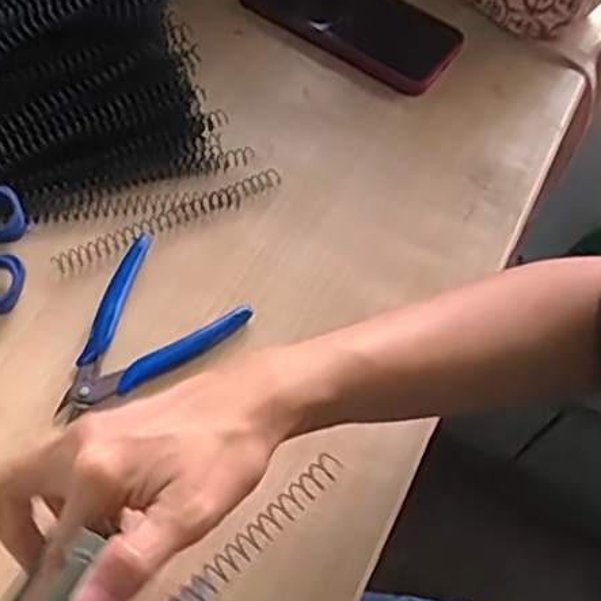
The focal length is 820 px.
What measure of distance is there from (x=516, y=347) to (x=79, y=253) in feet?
0.85

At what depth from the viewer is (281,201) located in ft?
1.79

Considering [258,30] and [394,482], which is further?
[258,30]

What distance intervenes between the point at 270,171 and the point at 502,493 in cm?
109.8

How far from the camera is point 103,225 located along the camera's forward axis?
503mm

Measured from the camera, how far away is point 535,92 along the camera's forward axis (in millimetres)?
653

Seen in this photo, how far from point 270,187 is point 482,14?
27.1cm

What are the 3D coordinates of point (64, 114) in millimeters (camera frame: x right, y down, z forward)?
(-150, -119, 506)

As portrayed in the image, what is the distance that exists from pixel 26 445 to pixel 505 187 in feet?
1.21

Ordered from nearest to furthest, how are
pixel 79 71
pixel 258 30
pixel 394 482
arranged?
pixel 394 482
pixel 79 71
pixel 258 30

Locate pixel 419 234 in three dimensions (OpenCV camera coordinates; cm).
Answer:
(7.9, -4.5, 56.1)

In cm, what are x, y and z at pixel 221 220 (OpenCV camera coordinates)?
(-5.2, -5.2, 52.8)

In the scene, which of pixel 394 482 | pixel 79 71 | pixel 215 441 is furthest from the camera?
pixel 79 71

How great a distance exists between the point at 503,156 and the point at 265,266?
21.1 cm

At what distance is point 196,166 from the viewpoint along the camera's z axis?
54.0cm

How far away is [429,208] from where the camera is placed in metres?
0.57

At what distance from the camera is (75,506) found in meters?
0.31

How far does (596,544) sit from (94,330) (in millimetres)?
1281

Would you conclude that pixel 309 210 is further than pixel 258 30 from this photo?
No

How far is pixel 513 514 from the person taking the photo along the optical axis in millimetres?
1503

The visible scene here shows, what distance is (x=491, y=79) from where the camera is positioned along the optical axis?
64.6 centimetres

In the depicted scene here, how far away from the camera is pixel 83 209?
0.51 m
